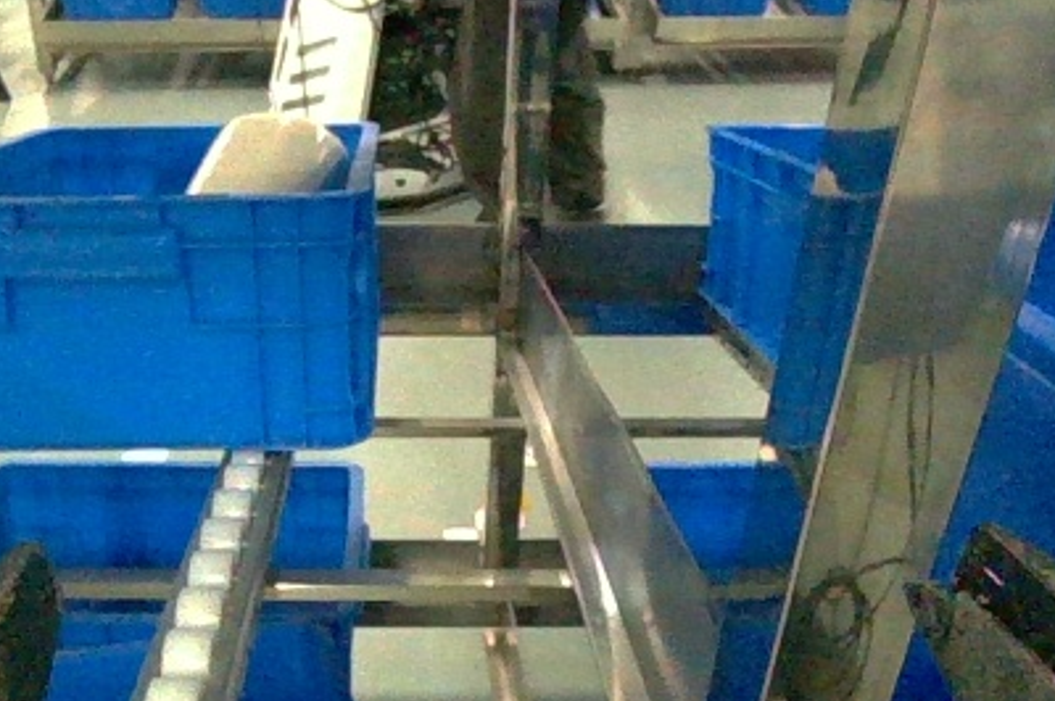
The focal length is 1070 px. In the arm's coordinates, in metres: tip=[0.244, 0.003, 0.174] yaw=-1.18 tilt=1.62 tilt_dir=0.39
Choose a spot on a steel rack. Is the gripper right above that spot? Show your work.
Steel rack: pixel (919, 212)
Going straight down, the gripper lands: below the image
Offset right in the image: about 0.100 m
Offset up in the image: about 0.137 m
Image right, in the arm's axes = (cos(yaw), sin(yaw)) = (cos(-1.18), sin(-1.18)) = (0.381, -0.925)
Image up, in the arm's axes = (-sin(yaw), cos(yaw)) = (0.925, 0.381)
Move = offset right * image right + offset up * image up = 0.100 * (0.381, -0.925) + 0.137 * (0.925, 0.381) = (0.165, -0.040) m
Target = tip + move = (0.244, 0.003) + (0.165, -0.040) = (0.409, -0.037) m
Length of the move = sqrt(0.165^2 + (-0.040)^2) = 0.170 m
Lined up (within 0.02 m)? 0.170 >= 0.02, so no
